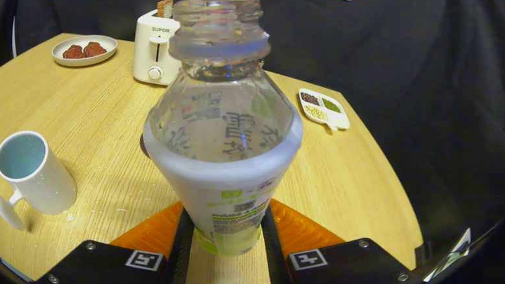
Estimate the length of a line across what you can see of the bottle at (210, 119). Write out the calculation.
Physical size ≈ 5.7 cm
Edge pixels: (155, 104), (301, 146)
Apparent size = √((301 - 155)² + (146 - 104)²) = 152 px
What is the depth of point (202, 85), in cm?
6.9
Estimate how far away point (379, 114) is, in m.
0.76
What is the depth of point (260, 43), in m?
0.07
